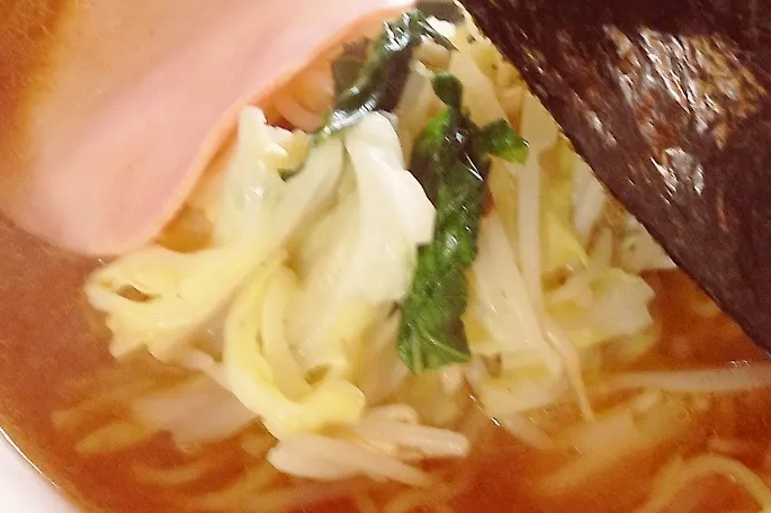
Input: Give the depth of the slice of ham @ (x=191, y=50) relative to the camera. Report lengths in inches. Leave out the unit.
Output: 10.8
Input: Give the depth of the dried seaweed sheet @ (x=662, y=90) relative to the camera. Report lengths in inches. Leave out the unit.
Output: 8.9
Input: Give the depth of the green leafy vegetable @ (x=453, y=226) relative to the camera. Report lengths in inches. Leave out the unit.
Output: 9.3
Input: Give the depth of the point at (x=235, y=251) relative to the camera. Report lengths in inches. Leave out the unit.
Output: 9.4
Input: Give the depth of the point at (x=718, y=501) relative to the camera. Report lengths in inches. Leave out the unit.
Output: 9.2
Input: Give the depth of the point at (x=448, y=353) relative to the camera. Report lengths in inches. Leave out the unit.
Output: 9.2
